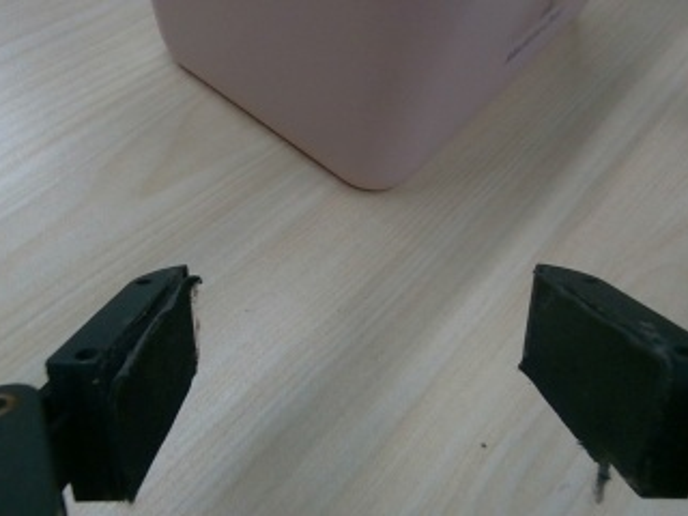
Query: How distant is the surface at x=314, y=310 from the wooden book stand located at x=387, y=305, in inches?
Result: Wooden book stand not visible.
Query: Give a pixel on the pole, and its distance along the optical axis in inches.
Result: Not visible.
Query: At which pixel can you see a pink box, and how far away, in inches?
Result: x=375, y=87, 6.1 inches
